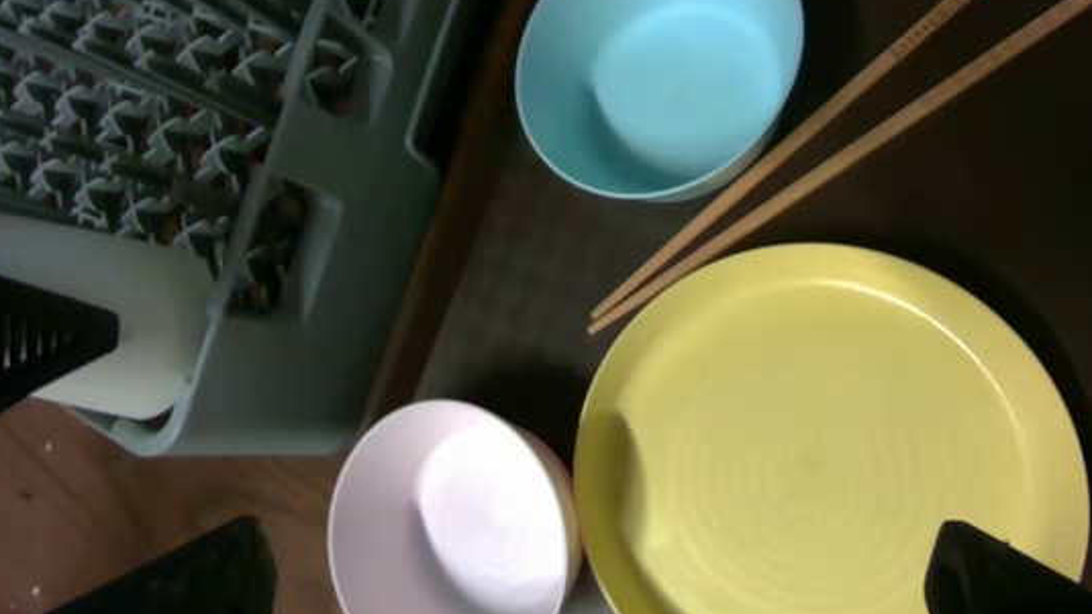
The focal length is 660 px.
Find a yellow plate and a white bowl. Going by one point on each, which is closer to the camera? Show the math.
Yellow plate: at (827, 413), depth ~ 26.8 cm
White bowl: at (456, 533), depth ~ 32.5 cm
Comparison: 26.8 < 32.5
Closer to the camera: yellow plate
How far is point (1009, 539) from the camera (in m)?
0.239
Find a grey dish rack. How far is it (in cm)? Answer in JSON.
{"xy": [186, 107], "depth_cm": 41.3}
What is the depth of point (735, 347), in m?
0.283
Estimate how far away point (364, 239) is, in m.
0.321
